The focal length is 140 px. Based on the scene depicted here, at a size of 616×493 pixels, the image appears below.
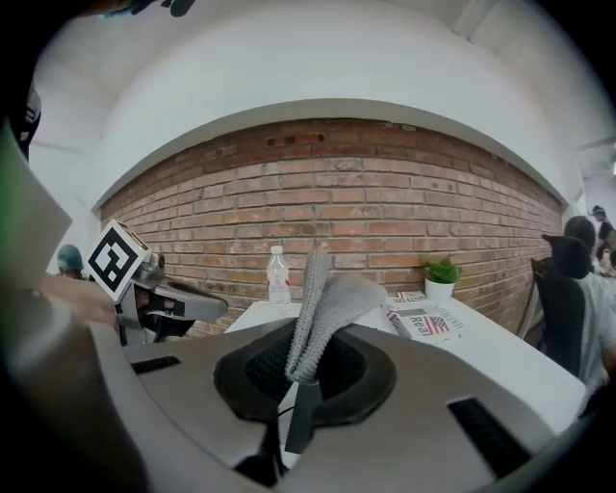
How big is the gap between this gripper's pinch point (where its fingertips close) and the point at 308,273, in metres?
0.032

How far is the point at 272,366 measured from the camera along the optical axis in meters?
0.061

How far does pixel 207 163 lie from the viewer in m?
0.529

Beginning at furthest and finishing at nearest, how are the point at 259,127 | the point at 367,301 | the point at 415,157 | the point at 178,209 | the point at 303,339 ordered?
the point at 178,209 > the point at 259,127 > the point at 415,157 > the point at 367,301 > the point at 303,339

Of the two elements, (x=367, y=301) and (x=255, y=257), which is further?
(x=255, y=257)

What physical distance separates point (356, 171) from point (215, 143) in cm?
63.5

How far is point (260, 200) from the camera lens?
1.698ft

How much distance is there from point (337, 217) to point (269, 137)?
420 mm

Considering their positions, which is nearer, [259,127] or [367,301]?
[367,301]

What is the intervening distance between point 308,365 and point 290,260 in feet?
1.523

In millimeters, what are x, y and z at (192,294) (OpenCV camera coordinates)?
(-160, 66, 160)

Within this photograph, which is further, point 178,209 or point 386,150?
point 178,209

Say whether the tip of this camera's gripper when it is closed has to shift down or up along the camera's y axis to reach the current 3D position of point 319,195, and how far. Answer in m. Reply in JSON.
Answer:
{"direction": "up", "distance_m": 0.227}

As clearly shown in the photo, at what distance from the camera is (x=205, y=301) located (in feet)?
0.535

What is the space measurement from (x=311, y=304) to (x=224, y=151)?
719mm

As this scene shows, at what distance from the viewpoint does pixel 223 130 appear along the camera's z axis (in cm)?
43.8

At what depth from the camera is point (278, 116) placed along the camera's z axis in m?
0.407

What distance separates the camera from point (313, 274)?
115mm

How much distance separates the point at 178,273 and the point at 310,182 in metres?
0.782

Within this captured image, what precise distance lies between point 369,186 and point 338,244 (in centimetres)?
23.5

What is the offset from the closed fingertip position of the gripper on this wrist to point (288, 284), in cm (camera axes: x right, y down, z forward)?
(-5.4, 6.0, 30.1)

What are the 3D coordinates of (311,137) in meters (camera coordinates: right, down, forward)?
(0.007, -0.411, 0.479)

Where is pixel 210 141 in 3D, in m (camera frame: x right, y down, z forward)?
(-0.467, -0.490, 0.517)

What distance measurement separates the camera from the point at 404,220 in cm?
47.1

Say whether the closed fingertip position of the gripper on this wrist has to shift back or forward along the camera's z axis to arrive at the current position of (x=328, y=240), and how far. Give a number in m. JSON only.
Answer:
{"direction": "forward", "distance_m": 0.398}

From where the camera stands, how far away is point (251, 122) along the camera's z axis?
0.425 meters

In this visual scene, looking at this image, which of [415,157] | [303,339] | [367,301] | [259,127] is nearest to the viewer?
[303,339]
